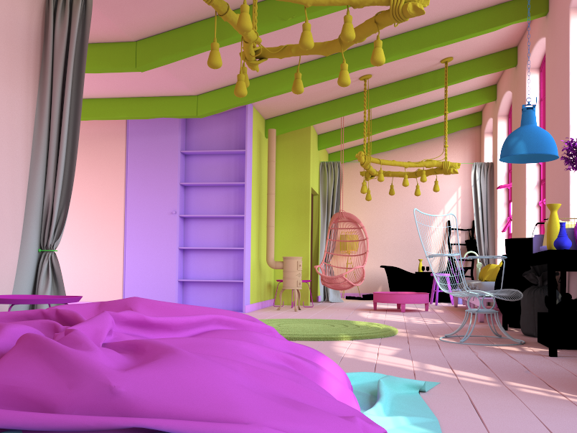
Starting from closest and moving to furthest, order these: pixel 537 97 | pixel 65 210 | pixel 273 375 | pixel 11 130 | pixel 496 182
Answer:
pixel 273 375, pixel 11 130, pixel 65 210, pixel 537 97, pixel 496 182

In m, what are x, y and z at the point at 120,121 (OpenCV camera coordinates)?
(-2.50, -1.41, 9.60)

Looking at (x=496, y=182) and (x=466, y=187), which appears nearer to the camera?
(x=496, y=182)

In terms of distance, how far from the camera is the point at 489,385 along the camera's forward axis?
3.55 m

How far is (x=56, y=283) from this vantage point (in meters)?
4.69

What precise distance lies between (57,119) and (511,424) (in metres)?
3.73

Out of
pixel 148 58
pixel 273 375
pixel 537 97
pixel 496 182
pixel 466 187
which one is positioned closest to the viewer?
pixel 273 375

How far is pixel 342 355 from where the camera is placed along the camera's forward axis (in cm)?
470

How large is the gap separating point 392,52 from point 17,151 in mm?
5141

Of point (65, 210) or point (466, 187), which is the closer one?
point (65, 210)

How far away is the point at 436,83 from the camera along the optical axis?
33.1 feet

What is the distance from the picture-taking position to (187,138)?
9641mm

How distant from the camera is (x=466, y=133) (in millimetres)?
14089

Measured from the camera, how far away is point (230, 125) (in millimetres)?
9547

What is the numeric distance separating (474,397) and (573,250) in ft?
6.98

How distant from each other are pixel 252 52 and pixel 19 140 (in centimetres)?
191

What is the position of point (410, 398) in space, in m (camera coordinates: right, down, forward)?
(0.61, 0.91, 3.14)

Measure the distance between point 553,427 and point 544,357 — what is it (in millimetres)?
2277

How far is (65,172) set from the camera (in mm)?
4829

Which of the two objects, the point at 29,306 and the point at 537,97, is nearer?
the point at 29,306

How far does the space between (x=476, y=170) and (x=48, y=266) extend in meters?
9.27

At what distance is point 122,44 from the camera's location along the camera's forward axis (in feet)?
21.7

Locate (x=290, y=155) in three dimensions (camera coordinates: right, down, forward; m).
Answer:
(0.03, -1.08, 11.37)
